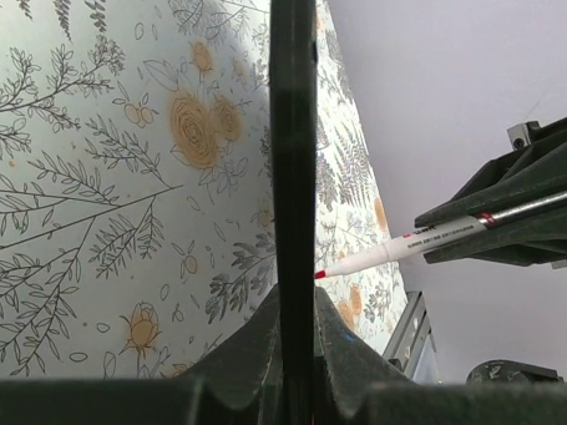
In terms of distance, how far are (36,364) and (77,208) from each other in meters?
0.060

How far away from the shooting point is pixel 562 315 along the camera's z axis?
617 millimetres

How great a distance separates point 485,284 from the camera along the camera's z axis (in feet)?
2.125

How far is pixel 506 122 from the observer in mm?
590

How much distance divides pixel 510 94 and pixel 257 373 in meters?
0.597

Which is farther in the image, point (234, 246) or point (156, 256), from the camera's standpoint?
point (234, 246)

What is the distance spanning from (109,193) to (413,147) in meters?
0.500

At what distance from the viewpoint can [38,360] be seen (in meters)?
0.161

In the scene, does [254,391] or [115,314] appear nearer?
[254,391]

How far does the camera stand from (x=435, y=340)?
2.282ft

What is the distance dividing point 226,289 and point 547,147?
7.05 inches

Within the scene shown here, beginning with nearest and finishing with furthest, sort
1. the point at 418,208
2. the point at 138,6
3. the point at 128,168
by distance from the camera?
the point at 128,168 → the point at 138,6 → the point at 418,208

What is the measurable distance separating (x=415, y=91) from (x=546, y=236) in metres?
0.458

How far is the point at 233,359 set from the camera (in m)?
0.089

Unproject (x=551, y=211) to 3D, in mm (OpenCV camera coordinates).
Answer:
(114, -1, 202)

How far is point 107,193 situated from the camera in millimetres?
207

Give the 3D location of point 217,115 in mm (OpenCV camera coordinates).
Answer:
(-40, -59, 304)

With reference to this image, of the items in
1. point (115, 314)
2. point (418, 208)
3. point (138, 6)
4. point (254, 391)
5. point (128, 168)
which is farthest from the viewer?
point (418, 208)

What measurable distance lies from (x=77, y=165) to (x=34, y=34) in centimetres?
5.2

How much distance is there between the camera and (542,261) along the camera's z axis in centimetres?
23.9

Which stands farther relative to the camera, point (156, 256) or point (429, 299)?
point (429, 299)

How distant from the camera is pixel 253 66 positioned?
367 millimetres

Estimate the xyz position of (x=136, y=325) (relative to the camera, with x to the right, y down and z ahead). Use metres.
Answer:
(-0.061, 0.047, 0.203)
